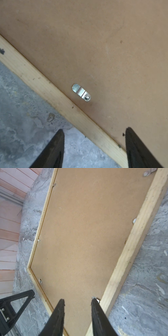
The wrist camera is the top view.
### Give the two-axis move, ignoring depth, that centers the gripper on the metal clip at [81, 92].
1.4 cm left and 1.0 cm up

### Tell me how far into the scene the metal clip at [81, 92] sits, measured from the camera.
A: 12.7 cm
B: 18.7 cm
A

